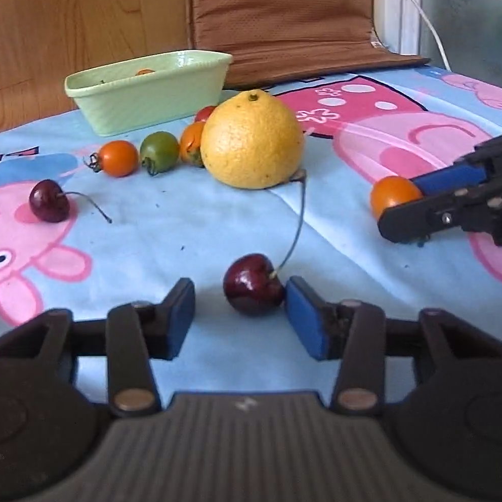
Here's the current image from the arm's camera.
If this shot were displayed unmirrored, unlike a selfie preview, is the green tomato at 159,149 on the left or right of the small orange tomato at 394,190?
left
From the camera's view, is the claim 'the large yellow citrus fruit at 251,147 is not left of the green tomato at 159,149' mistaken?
no
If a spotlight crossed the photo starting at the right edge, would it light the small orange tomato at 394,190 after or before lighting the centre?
before
